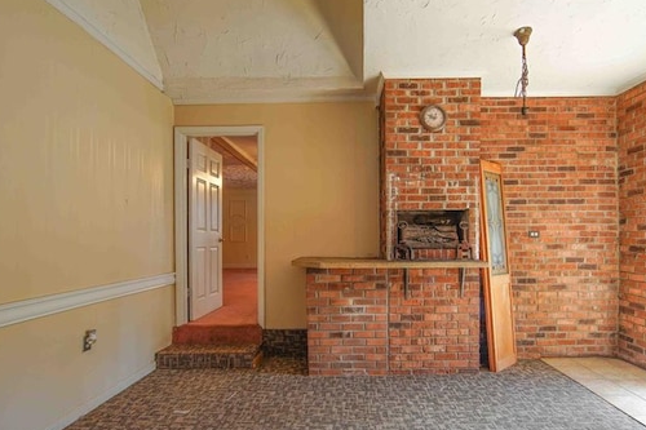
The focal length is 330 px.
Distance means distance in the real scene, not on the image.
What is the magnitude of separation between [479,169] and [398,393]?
7.00 feet

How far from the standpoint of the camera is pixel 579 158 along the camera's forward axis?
3.18 metres

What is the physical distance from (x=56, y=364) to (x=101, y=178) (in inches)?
52.4

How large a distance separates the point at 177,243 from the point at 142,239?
1.71ft

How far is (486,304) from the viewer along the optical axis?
2900mm

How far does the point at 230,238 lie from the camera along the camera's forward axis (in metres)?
9.72

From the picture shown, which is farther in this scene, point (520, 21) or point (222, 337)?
point (222, 337)

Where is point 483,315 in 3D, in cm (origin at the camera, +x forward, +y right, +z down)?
(298, 159, 99)

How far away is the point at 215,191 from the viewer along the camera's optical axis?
4.35m

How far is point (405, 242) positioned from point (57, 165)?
8.55 feet

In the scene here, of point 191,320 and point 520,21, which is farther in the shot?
point 191,320

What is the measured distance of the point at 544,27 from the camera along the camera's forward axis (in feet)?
7.84

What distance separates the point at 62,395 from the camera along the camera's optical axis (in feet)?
7.45

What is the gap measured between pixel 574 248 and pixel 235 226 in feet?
27.5

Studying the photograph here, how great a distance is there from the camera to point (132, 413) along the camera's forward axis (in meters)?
2.38

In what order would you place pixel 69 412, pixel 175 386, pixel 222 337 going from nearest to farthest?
pixel 69 412
pixel 175 386
pixel 222 337

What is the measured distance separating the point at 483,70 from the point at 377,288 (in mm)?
2229

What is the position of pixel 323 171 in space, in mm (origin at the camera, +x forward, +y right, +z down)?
(3557, 31, -458)

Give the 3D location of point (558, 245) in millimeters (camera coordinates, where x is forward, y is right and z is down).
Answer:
(3139, 2462, 324)

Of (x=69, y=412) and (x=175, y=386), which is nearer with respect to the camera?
(x=69, y=412)

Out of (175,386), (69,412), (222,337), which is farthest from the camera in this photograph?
(222,337)

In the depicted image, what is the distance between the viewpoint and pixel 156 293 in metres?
3.34

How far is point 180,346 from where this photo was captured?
11.1 feet
